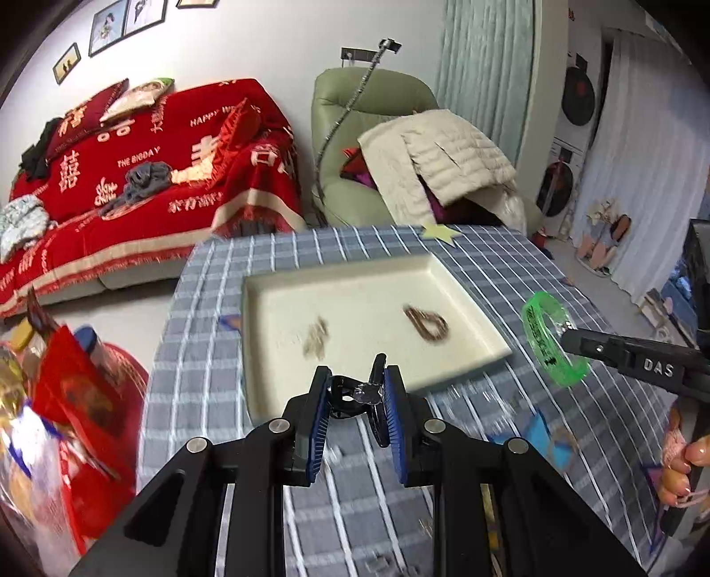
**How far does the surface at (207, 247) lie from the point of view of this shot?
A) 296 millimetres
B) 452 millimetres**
B) 452 millimetres

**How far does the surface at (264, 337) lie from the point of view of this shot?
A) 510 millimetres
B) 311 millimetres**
B) 311 millimetres

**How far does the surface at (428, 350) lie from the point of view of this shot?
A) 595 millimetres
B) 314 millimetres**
B) 314 millimetres

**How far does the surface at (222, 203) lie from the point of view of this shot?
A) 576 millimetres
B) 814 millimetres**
B) 814 millimetres

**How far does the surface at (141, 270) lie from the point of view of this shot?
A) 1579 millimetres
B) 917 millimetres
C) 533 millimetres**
B) 917 millimetres

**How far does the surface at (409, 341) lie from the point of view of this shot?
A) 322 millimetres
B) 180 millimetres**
A) 322 millimetres

